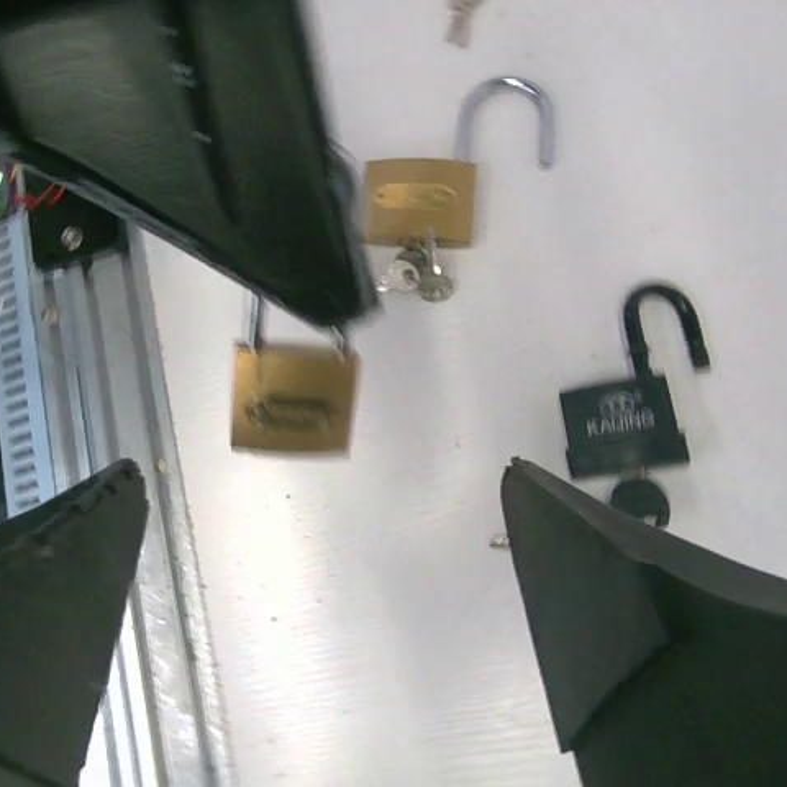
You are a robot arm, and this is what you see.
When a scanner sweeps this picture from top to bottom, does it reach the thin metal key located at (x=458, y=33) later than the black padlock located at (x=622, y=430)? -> No
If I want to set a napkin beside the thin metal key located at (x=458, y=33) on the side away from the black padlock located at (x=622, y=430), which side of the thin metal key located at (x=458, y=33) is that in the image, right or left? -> Left
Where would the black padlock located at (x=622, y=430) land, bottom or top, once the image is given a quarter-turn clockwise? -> Bottom
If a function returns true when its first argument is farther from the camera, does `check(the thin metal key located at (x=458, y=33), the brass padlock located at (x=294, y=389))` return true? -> Yes
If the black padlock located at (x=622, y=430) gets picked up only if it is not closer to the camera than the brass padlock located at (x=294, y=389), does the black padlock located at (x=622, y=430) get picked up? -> Yes
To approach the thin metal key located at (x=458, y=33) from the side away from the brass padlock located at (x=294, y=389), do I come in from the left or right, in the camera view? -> Right
